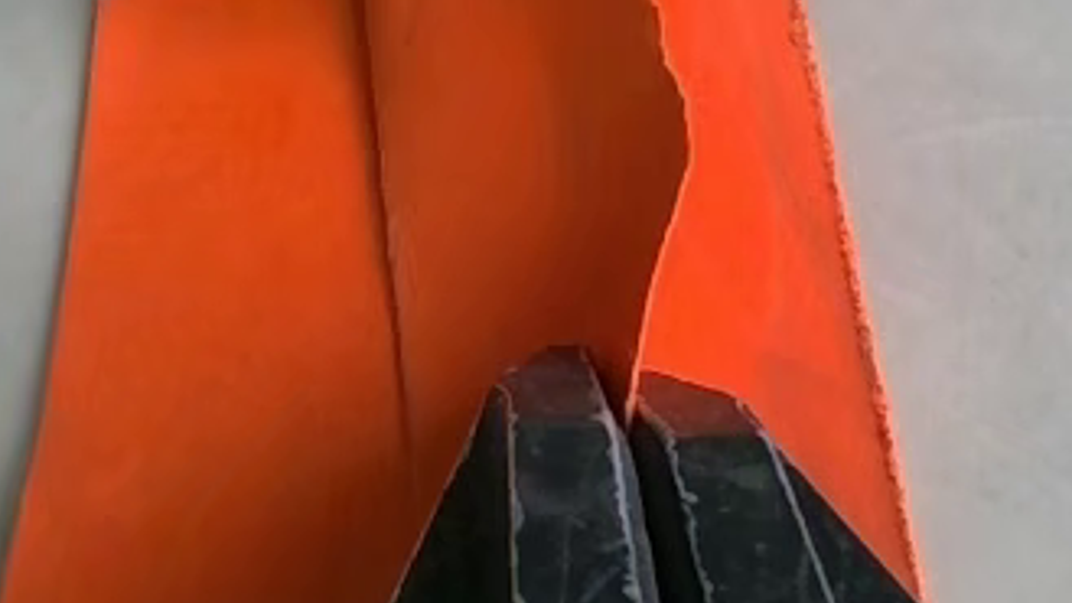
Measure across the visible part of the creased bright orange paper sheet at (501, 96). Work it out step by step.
Physical size ~ 7.2 cm
Edge pixels: (79, 179), (805, 37)
Size in pixels = sqrt((805 - 79)**2 + (179 - 37)**2) = 740 px
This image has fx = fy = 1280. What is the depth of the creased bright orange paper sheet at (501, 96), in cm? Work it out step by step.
Distance from the camera = focal length * physical size / size in pixels = 1280 * 7.2 / 740 = 12.5 cm
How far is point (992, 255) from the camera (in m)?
0.103
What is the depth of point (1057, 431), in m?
0.096
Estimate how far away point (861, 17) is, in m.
0.115
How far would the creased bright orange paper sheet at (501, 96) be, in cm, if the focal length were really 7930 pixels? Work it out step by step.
Distance from the camera = focal length * physical size / size in pixels = 7930 * 7.2 / 740 = 77.2 cm
